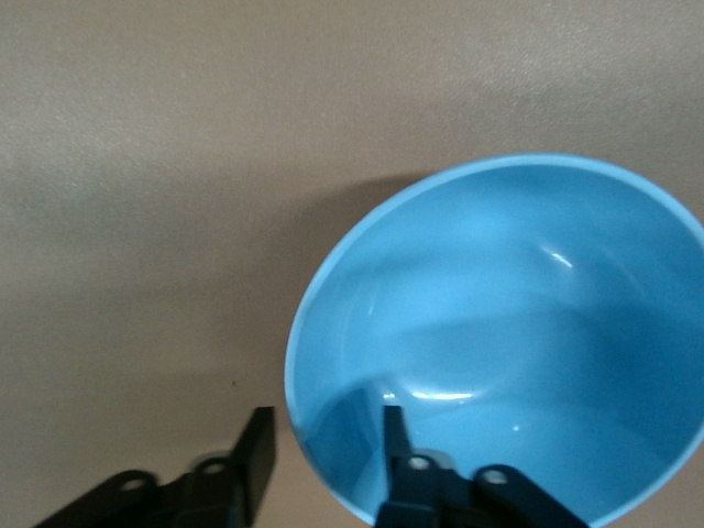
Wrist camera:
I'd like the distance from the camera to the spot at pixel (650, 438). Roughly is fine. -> Looking through the camera, the spot at pixel (650, 438) is about 14 centimeters away.
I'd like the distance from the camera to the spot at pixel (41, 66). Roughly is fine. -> Looking through the camera, the spot at pixel (41, 66) is about 15 centimeters away.
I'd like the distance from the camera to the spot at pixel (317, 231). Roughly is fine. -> Looking through the camera, the spot at pixel (317, 231) is about 17 centimeters away.
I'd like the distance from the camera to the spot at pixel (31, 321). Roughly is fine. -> Looking through the camera, the spot at pixel (31, 321) is about 17 centimeters away.
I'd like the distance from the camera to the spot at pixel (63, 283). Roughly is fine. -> Looking through the camera, the spot at pixel (63, 283) is about 17 centimeters away.
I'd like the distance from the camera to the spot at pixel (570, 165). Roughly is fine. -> Looking through the camera, the spot at pixel (570, 165) is about 11 centimeters away.
